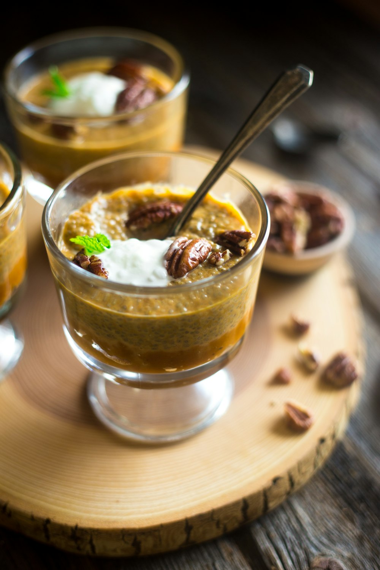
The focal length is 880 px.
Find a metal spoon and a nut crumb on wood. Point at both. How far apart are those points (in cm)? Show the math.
Metal spoon: at (250, 132), depth ≈ 34.4 cm
Nut crumb on wood: at (341, 371), depth ≈ 38.8 cm
Gap across the image ≈ 10.7 cm
Depth gap = 38.8 - 34.4 = 4.4 cm
Straight-line distance = √(gap across the image² + depth gap²) = √(10.7² + 4.4²) = 11.6 cm
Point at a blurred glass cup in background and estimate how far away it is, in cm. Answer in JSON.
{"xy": [93, 134], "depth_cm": 42.4}
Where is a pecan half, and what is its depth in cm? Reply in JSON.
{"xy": [152, 214], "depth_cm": 35.2}
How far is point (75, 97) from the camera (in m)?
0.441
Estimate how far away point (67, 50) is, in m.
0.481
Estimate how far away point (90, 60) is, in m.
0.487
